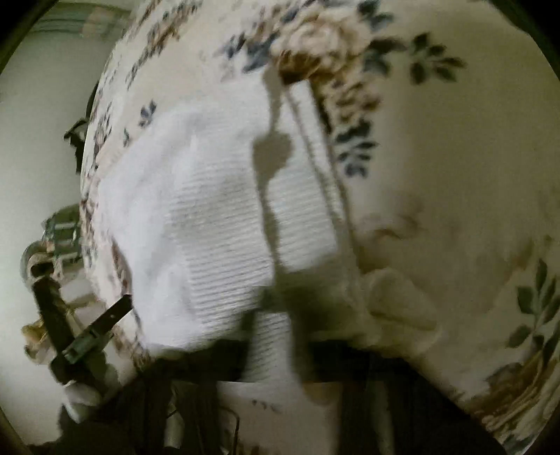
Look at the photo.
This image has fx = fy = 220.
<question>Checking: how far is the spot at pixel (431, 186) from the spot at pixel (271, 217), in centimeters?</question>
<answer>9.1 cm</answer>
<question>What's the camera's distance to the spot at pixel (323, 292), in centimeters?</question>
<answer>12.0 cm</answer>
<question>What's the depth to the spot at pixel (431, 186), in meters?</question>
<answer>0.084 m</answer>
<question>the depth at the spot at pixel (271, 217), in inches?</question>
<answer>5.1 in</answer>
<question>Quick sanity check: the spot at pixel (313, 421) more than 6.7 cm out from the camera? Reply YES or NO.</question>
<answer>YES</answer>
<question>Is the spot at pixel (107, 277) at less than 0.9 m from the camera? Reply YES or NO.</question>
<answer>YES</answer>
